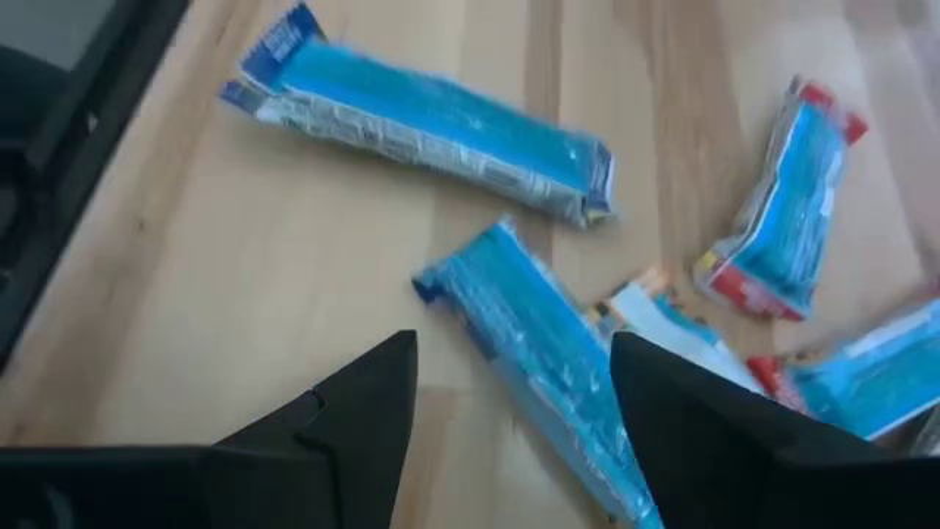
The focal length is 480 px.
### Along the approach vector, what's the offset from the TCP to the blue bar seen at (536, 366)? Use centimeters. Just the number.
1.5

